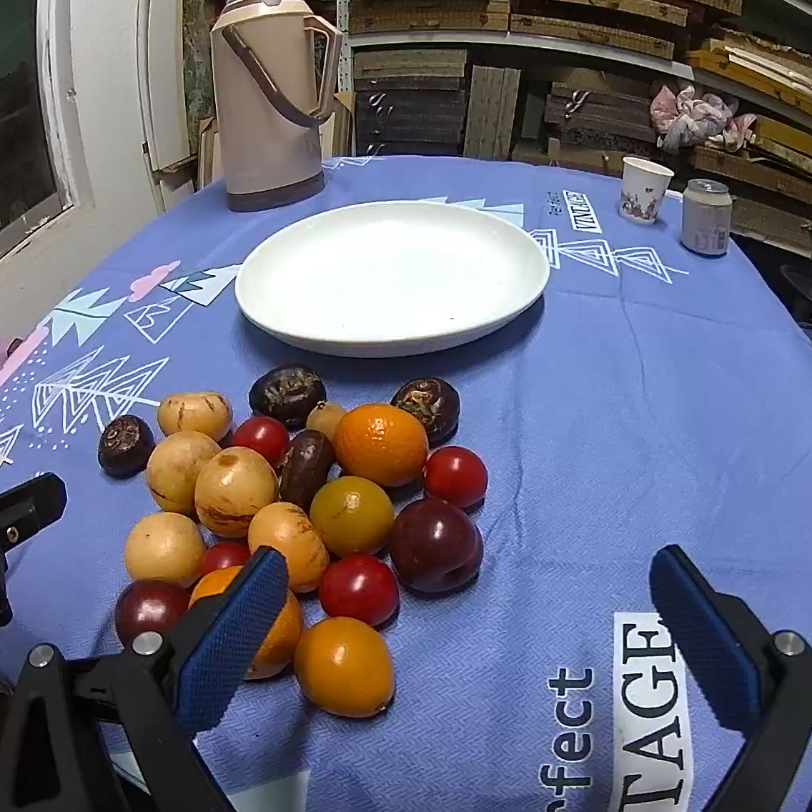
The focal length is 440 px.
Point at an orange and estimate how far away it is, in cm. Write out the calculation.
Position in the image: (380, 442)
Edge pixels: (337, 427), (425, 460)
Span in pixels = sqrt((425 - 337)^2 + (460 - 427)^2) = 94 px
Actual span: about 4.5 cm
Distance from the camera = focal length * actual span / span in pixels = 440 * 4.5 / 94 = 21.1 cm
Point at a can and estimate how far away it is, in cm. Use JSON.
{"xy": [706, 229], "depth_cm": 44.2}
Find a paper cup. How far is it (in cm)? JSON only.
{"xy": [646, 181], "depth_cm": 47.5}
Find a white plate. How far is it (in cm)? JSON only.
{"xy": [372, 278], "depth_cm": 36.0}
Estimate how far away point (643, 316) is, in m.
0.350
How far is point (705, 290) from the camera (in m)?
0.400
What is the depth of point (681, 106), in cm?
100.2
